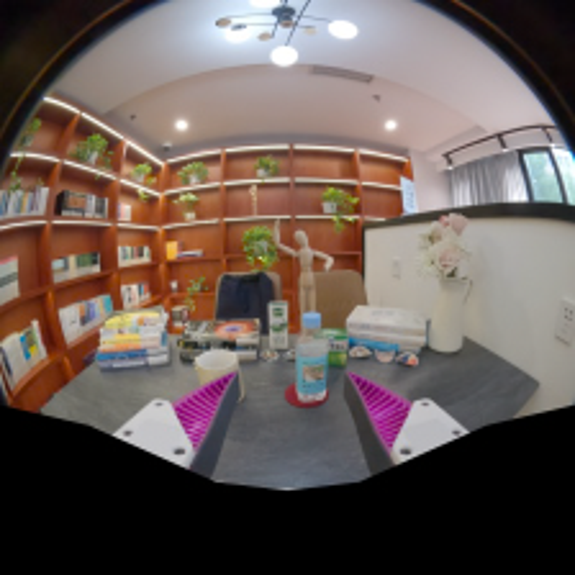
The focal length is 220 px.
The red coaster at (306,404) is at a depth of 15 in.
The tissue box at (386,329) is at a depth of 22 in.
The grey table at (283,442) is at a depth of 11 in.
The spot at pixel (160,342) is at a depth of 21 in.
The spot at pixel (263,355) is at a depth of 23 in.
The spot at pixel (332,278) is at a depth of 49 in.
